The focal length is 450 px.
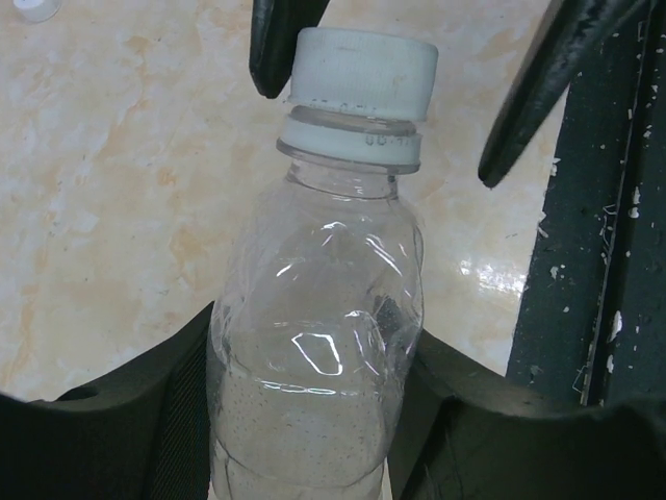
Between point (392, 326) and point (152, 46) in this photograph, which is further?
point (152, 46)

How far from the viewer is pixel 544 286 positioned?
0.789 feet

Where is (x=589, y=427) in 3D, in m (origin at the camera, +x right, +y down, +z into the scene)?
(0.026, 0.018, 0.047)

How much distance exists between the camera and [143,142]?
0.276 meters

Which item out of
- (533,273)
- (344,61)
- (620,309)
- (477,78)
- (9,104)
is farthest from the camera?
(9,104)

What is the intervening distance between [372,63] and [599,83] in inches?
10.05

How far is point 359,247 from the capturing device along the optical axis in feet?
0.304

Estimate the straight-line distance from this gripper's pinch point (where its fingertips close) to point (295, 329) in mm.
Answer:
59

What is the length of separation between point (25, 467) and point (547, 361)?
233 mm

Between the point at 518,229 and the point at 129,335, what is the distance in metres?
0.212

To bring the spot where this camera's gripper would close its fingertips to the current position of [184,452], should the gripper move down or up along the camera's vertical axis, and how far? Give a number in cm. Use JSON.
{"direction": "down", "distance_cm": 2.2}

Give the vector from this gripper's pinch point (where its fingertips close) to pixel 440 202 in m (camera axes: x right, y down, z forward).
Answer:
(0.067, -0.045, 0.095)

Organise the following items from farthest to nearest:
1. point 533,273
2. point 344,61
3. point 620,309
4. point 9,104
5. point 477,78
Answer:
point 9,104 → point 477,78 → point 533,273 → point 620,309 → point 344,61

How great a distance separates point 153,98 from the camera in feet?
0.942

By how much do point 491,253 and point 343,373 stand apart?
16.3 centimetres

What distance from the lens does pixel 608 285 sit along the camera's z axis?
233 millimetres

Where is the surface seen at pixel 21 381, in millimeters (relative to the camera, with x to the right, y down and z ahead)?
(-170, 72, 232)

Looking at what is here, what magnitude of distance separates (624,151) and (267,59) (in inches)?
9.64

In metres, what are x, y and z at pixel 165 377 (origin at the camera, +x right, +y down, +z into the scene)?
(-0.031, 0.024, 0.081)

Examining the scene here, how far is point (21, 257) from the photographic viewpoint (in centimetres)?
25.7

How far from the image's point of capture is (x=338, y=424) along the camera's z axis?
0.090 meters

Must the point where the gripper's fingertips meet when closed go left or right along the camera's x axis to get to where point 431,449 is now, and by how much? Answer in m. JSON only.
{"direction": "right", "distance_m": 0.030}

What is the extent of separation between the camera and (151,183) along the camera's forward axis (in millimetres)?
265

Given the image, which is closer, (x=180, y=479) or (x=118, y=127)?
(x=180, y=479)

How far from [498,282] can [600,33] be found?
0.165 m

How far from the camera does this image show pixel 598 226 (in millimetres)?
248

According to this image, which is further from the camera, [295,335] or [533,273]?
[533,273]
